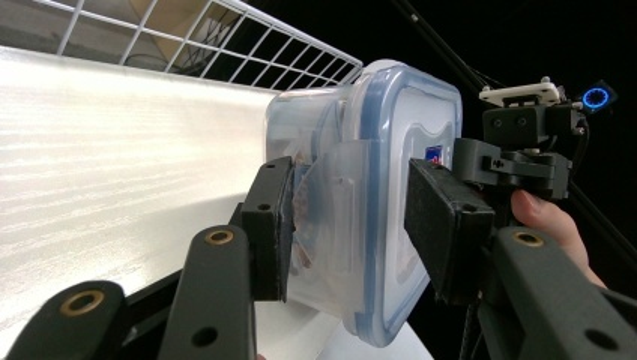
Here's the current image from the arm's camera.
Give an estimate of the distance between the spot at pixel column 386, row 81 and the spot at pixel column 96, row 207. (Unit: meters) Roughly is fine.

0.10m

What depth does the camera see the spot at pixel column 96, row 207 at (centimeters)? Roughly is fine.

11cm

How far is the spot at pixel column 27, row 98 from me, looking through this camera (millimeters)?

112mm

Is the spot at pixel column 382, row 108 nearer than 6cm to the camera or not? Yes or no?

no

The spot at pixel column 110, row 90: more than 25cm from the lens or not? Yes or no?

no

